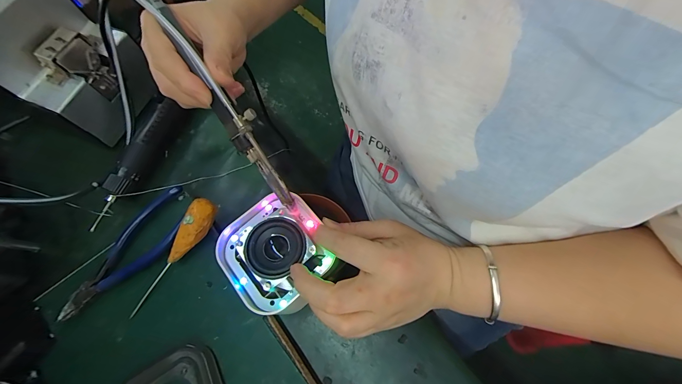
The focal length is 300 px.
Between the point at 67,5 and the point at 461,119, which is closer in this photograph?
the point at 461,119

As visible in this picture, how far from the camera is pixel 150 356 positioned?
0.861 ft

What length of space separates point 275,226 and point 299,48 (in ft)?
4.251

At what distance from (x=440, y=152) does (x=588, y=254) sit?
0.159 m

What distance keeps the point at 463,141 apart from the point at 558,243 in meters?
0.148

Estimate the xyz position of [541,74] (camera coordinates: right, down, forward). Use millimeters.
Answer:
(98, -57, 147)

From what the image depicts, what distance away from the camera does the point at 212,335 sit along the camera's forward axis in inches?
10.49

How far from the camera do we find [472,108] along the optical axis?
175 mm

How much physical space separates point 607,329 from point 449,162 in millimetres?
181

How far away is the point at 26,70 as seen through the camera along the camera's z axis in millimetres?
325

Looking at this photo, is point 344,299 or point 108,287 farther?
point 108,287

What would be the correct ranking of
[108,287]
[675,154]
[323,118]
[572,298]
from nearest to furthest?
[675,154]
[572,298]
[108,287]
[323,118]

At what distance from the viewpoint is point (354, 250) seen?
0.227m

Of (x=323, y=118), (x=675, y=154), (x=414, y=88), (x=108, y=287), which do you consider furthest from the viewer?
(x=323, y=118)

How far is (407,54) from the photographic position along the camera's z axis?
199mm

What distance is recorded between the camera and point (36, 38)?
1.079 ft

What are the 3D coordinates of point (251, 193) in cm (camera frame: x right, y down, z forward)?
(-10.2, 0.2, 34.4)

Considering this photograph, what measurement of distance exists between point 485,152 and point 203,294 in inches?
10.53

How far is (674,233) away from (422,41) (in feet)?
0.659

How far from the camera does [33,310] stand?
29.2cm

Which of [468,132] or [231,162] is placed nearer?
[468,132]

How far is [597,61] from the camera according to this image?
12.9cm

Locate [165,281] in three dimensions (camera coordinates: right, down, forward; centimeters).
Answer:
(-16.9, 8.7, 28.9)
